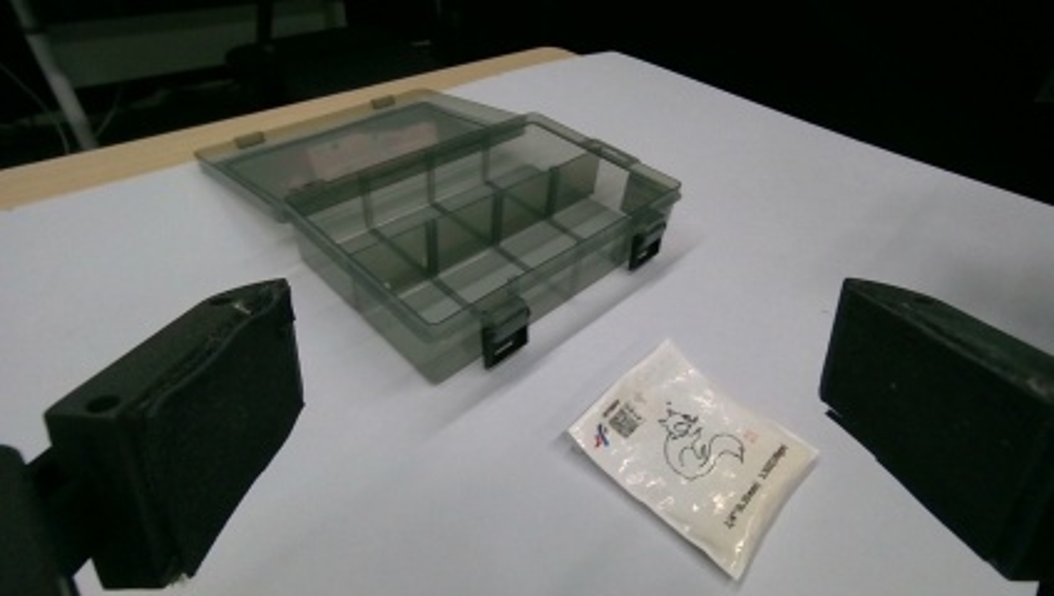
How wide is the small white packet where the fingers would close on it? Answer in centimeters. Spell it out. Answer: eight centimetres
